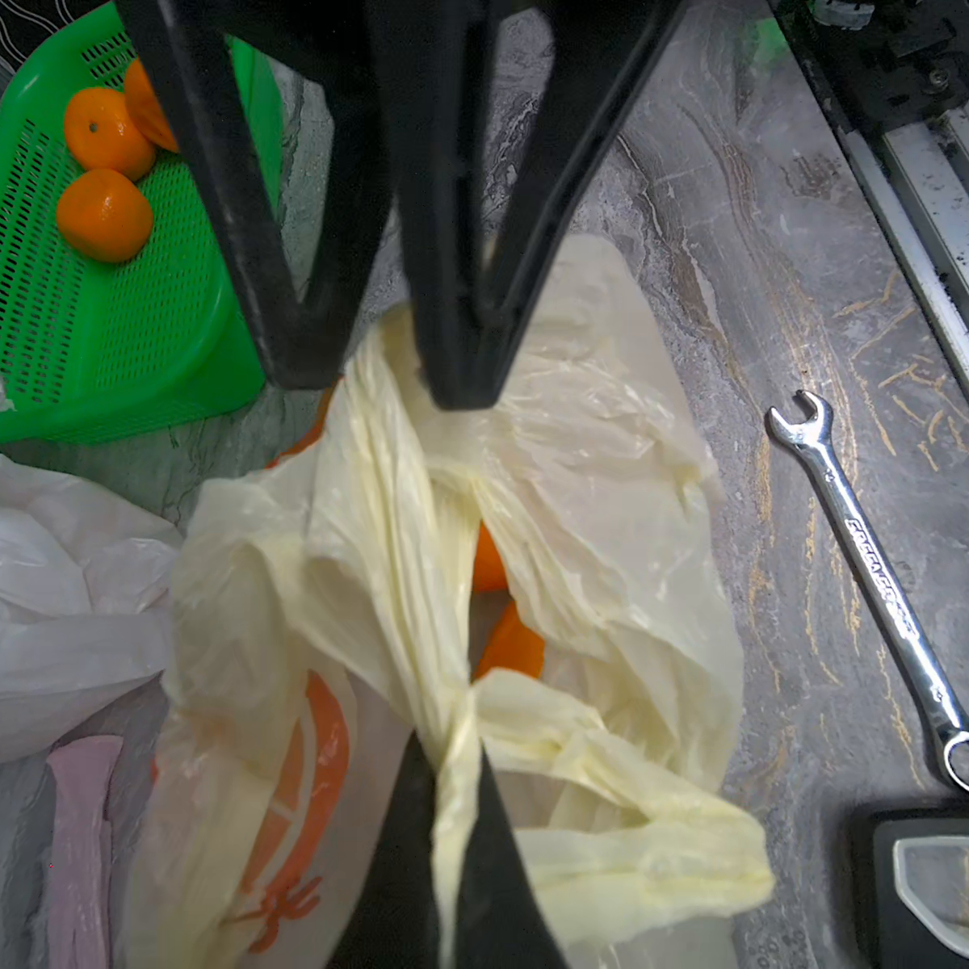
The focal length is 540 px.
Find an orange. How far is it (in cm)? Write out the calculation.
Position in the image: (103, 136)
Endpoints: (74, 156), (132, 121)
Apparent size = √((132 - 74)² + (156 - 121)²) = 68 px
Real size ≈ 6.2 cm
Depth = focal length · real size / apparent size = 540 · 6.2 / 68 = 49.2 cm
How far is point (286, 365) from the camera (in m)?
0.10
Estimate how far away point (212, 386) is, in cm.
35.5
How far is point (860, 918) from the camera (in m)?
0.23
